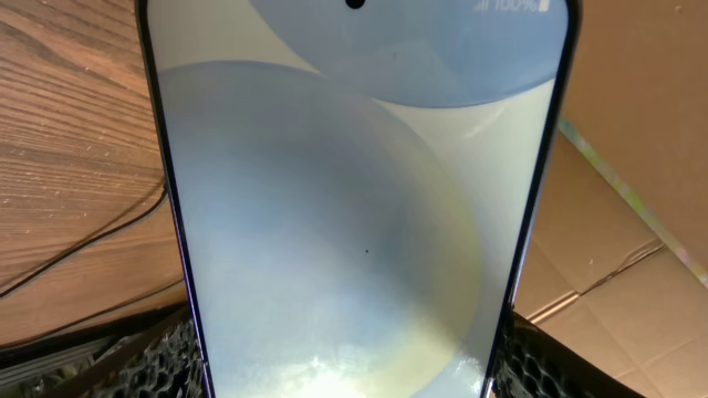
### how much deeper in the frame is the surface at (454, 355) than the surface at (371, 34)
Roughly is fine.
Roughly 3 cm farther from the camera.

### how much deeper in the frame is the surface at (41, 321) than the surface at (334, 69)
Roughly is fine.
Roughly 30 cm farther from the camera.

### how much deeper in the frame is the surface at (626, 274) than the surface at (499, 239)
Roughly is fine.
Roughly 74 cm farther from the camera.

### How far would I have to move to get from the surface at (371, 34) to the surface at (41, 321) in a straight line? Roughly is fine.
It comes to 47 cm.

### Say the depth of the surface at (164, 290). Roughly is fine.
The surface at (164, 290) sits about 49 cm away.

